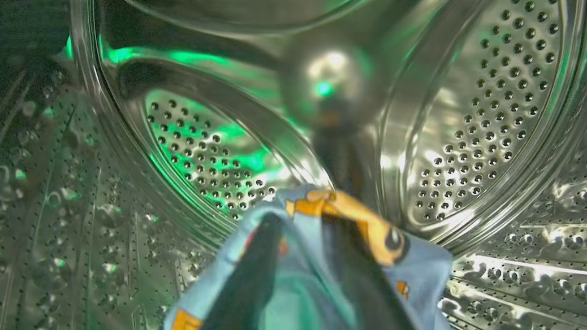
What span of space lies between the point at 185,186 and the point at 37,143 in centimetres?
16.0

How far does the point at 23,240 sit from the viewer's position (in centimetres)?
21.2

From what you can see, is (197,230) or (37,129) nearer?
(37,129)

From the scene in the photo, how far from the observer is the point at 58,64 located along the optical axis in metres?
0.260

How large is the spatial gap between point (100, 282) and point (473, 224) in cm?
40.7

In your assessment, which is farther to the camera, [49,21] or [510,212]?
[510,212]

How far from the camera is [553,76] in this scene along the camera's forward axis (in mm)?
254

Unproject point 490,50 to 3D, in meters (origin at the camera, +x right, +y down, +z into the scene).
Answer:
(0.195, -0.115, 0.260)

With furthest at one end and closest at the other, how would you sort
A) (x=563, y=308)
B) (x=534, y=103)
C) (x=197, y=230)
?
1. (x=197, y=230)
2. (x=534, y=103)
3. (x=563, y=308)

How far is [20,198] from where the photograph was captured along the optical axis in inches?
8.60

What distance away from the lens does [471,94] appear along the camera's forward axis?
0.278m

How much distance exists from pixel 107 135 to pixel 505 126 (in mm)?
440

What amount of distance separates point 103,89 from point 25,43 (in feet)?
0.277

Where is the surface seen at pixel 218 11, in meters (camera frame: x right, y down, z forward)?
(-0.069, -0.143, 0.262)

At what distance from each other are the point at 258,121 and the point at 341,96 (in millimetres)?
98

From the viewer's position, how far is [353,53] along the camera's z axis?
266mm

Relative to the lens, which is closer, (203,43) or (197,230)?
(203,43)

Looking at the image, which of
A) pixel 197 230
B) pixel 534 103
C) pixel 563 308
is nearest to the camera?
pixel 563 308

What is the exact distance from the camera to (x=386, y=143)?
0.298 m

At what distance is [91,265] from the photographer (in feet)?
0.840

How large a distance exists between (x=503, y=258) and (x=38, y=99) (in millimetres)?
480

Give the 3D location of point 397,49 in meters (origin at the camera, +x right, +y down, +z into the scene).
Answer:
(0.099, -0.111, 0.259)

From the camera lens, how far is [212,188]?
376mm
